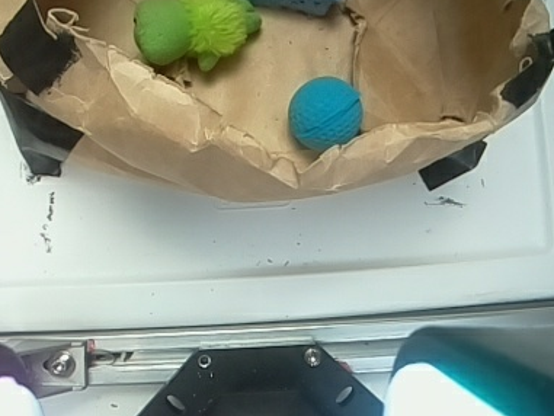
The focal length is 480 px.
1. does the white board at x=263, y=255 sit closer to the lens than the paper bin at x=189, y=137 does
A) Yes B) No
B
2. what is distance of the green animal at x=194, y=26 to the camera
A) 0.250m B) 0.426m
A
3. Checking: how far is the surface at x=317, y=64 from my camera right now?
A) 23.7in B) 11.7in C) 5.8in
B
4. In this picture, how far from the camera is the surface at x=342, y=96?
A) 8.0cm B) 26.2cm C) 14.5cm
B
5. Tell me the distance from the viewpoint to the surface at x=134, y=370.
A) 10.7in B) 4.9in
A
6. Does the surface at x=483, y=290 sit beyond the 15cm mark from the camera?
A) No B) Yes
B
